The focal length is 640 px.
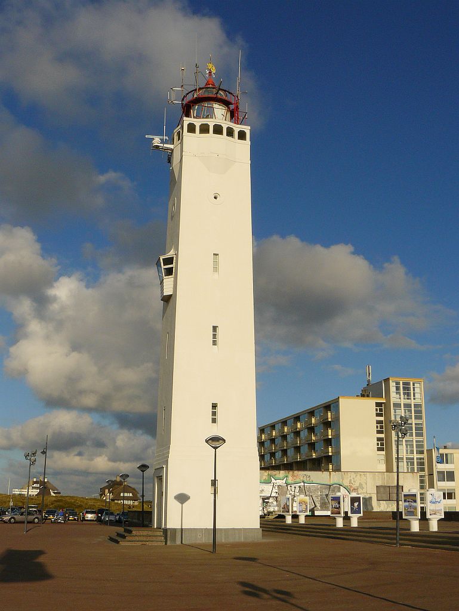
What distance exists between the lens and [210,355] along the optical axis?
121 ft

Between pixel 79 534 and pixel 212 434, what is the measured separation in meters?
17.7

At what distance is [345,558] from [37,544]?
1880cm

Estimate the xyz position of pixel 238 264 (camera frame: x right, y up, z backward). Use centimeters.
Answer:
(54, 247, -3872)

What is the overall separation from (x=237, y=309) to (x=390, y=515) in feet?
125

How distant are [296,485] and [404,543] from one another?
37.5 meters

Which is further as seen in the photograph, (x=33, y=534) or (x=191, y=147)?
(x=33, y=534)

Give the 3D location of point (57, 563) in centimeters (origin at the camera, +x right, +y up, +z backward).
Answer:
(-639, -956, -2377)

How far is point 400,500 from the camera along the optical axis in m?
67.1

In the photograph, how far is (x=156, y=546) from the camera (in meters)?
32.6

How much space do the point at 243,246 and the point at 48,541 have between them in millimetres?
21229

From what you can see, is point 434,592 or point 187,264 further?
point 187,264

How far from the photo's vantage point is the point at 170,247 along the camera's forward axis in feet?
133

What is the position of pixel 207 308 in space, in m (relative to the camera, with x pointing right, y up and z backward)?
(-1.29, -0.19, -37.53)

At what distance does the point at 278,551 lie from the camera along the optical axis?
28.3 metres

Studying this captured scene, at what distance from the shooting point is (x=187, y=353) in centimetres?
3653

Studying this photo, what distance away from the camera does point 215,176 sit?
130 feet

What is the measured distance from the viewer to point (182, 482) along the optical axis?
3472 cm

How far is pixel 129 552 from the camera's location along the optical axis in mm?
28703

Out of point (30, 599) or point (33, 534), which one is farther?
point (33, 534)

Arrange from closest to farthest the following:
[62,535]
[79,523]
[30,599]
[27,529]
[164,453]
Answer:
1. [30,599]
2. [164,453]
3. [62,535]
4. [27,529]
5. [79,523]

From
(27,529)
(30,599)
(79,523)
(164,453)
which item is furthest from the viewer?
(79,523)

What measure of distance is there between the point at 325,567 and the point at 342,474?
4962 centimetres
